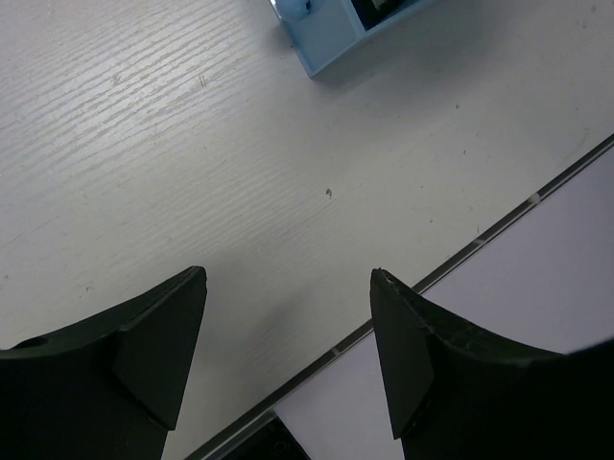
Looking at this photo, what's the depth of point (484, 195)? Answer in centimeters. 30.4 cm.
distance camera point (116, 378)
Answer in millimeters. 80 mm.
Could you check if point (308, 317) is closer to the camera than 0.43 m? Yes.
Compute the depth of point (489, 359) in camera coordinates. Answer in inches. 2.3 in.
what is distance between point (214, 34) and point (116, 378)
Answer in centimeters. 21.2 cm.
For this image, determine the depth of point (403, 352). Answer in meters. 0.100 m.
